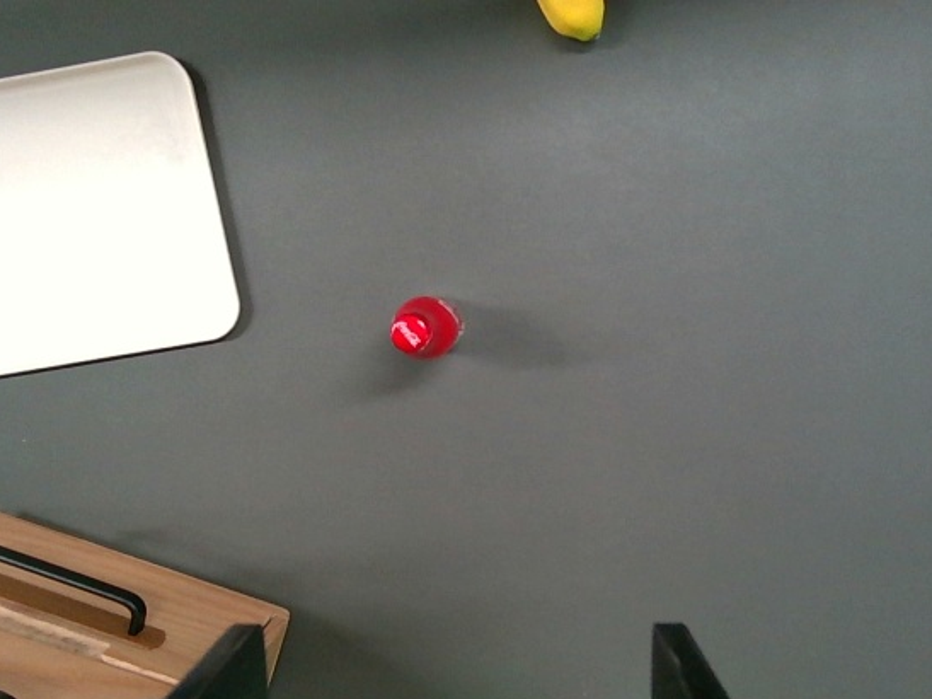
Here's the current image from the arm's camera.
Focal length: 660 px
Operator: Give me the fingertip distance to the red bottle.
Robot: Measured at the fingertips, my distance to the red bottle is 400 millimetres.
